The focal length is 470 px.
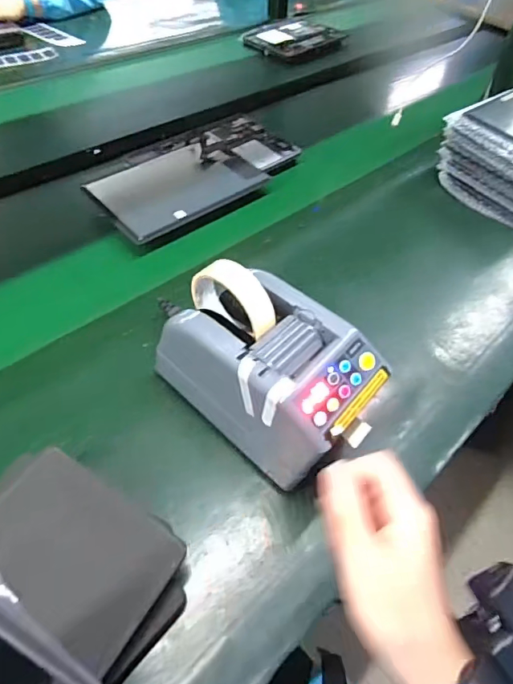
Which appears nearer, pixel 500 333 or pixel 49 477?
pixel 49 477

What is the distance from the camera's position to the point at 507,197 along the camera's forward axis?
71.3 cm

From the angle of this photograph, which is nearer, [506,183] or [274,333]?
[274,333]

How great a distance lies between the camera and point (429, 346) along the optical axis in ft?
1.936

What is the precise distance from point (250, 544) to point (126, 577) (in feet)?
0.373

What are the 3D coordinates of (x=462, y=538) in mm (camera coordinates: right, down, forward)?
(493, 462, 1141)

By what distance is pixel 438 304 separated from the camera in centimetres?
65.3

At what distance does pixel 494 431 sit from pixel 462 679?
1190mm

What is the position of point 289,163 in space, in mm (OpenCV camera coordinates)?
(59, -318, 794)

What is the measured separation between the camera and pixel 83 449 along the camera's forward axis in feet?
1.596

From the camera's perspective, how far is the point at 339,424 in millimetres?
383

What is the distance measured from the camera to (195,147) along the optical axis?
770 mm

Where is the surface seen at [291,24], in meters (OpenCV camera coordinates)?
(0.095, -0.883, 1.204)

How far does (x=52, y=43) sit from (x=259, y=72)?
48.2 cm

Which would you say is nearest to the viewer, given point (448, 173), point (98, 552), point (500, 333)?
point (98, 552)

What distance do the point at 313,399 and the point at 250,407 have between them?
0.061 meters

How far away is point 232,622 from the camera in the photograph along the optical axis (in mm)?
419

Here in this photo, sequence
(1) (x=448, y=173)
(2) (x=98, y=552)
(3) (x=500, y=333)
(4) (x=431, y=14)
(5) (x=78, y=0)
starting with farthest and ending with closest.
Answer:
(4) (x=431, y=14) > (5) (x=78, y=0) > (1) (x=448, y=173) > (3) (x=500, y=333) > (2) (x=98, y=552)

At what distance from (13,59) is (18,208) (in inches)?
19.24

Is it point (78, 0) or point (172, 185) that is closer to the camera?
point (172, 185)

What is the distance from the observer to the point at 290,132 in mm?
1603

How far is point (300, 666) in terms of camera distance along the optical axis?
1.848 feet

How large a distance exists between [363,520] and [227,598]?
0.196 metres
